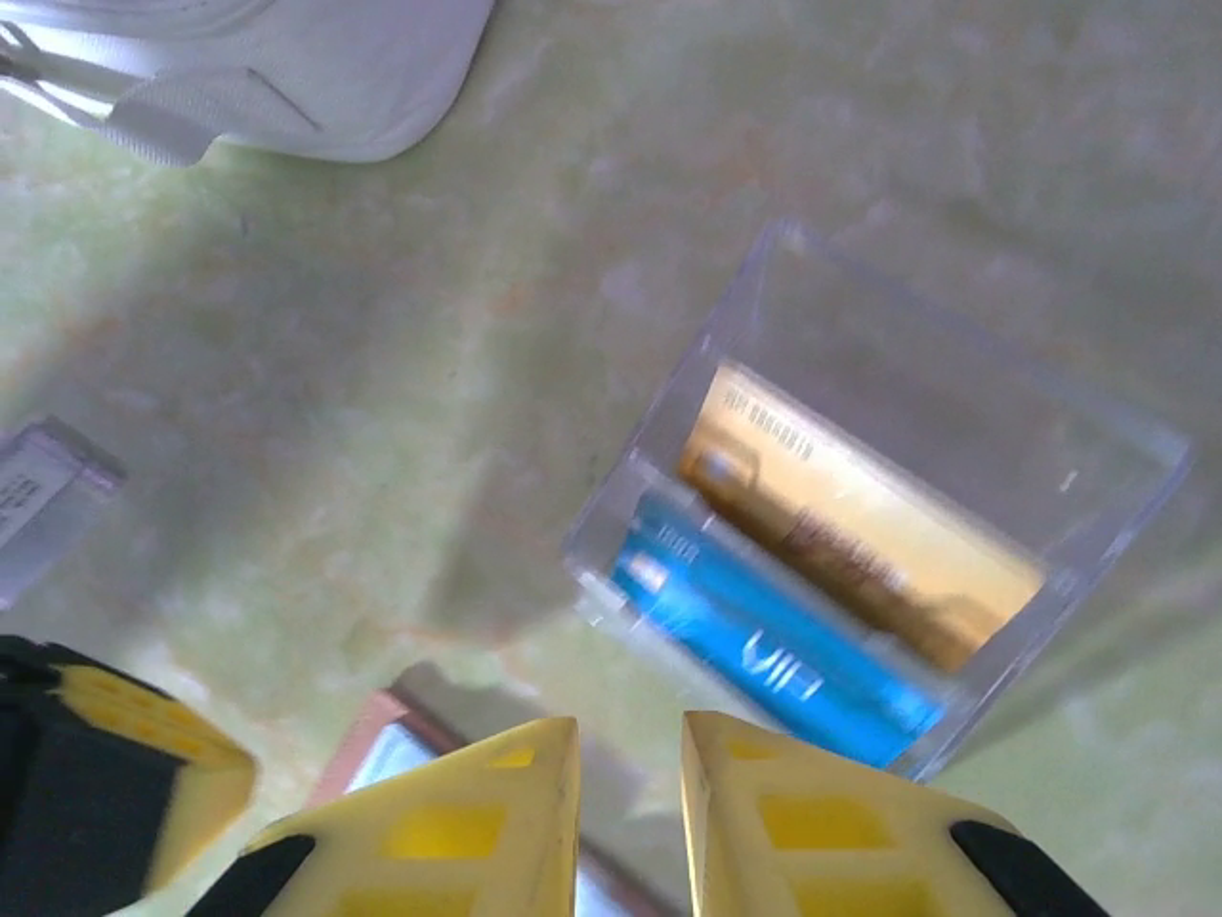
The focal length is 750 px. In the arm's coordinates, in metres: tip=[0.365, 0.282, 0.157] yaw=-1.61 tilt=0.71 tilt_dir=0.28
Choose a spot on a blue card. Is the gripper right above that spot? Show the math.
Blue card: at (764, 660)
Going straight down, the gripper lands at: (742, 685)
Error right in the image ≈ 0.007 m
Error up in the image ≈ 0.007 m
Image right, in the arm's axes = (cos(yaw), sin(yaw)) = (cos(-1.61), sin(-1.61)) = (-0.039, -0.999)
Image up, in the arm's axes = (-sin(yaw), cos(yaw)) = (0.999, -0.039)
Move = error right · image right + error up · image up = 0.007 · (-0.039, -0.999) + 0.007 · (0.999, -0.039) = (0.007, -0.007) m
Goal = tip + move = (0.365, 0.282) + (0.007, -0.007) = (0.372, 0.275) m
Length of the move = √(0.007² + (-0.007)²) = 0.010 m
Lined up (within 0.02 m)? 0.010 < 0.02, so yes
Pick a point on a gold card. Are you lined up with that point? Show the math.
Gold card: at (841, 526)
Going straight down, the gripper lands at: (742, 685)
Error right in the image ≈ 0.030 m
Error up in the image ≈ 0.038 m
Image right, in the arm's axes = (cos(yaw), sin(yaw)) = (cos(-1.61), sin(-1.61)) = (-0.039, -0.999)
Image up, in the arm's axes = (-sin(yaw), cos(yaw)) = (0.999, -0.039)
Move = error right · image right + error up · image up = 0.030 · (-0.039, -0.999) + 0.038 · (0.999, -0.039) = (0.037, -0.031) m
Goal = tip + move = (0.365, 0.282) + (0.037, -0.031) = (0.402, 0.251) m
Length of the move = √(0.037² + (-0.031)²) = 0.048 m
Lined up (within 0.02 m)? 0.048 ≥ 0.02, so no
